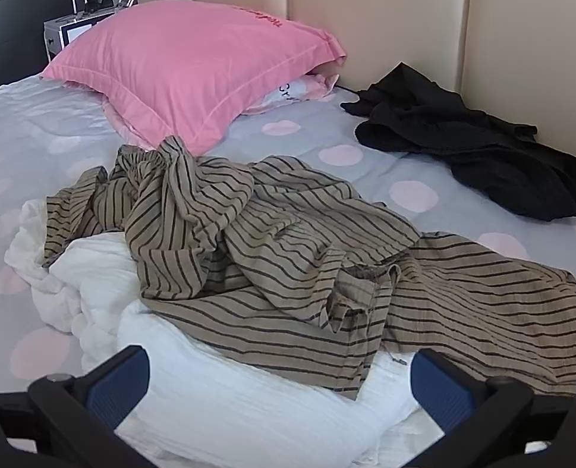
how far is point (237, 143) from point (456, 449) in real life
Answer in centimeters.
70.9
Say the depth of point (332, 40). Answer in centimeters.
89.3
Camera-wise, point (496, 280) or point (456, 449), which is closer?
point (456, 449)
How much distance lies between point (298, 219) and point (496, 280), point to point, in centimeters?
21.7
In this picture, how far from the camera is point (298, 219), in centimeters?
46.3
